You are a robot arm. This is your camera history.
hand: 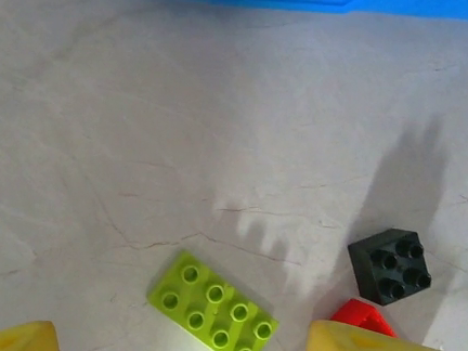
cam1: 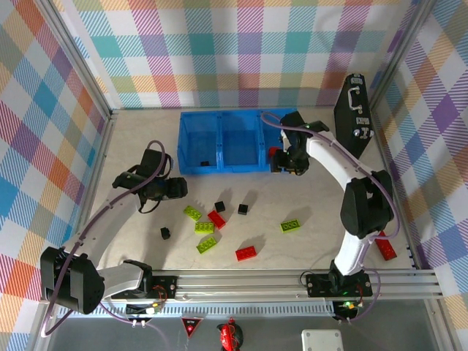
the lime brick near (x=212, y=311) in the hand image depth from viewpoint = 0.212 m
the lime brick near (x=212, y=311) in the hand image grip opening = 0.031 m
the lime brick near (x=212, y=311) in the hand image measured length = 0.065 m
